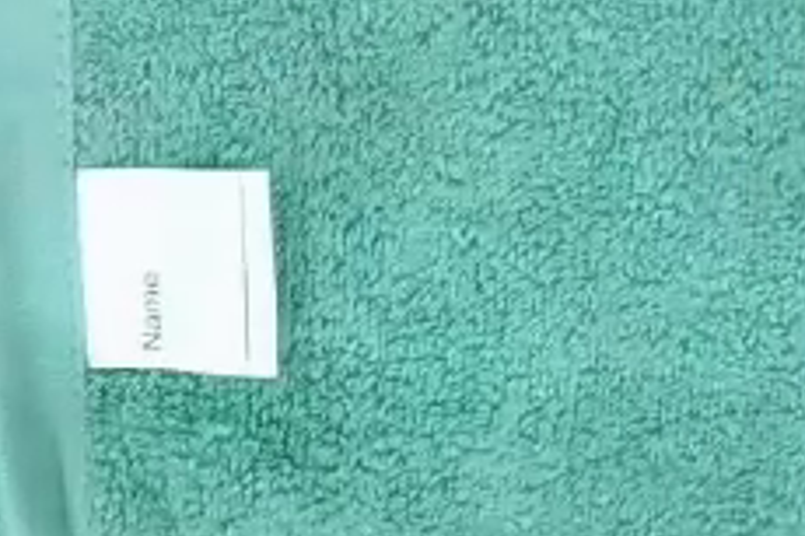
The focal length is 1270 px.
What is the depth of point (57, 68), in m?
0.189
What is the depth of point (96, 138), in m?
0.193
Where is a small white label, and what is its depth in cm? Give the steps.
Location: (180, 243)
Endpoints: (176, 173), (176, 369)
Apparent span = 369 - 173 = 196 px
Real span ≈ 3.2 cm
Depth = focal length * real span / apparent span = 1270 * 3.2 / 196 = 20.7 cm
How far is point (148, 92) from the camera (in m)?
0.190
